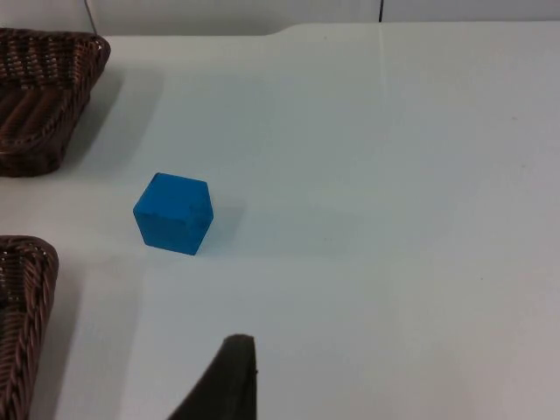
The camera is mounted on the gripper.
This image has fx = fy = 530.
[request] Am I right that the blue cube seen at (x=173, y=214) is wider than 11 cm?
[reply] No
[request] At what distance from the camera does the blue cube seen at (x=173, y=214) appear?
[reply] Around 44.8 cm.
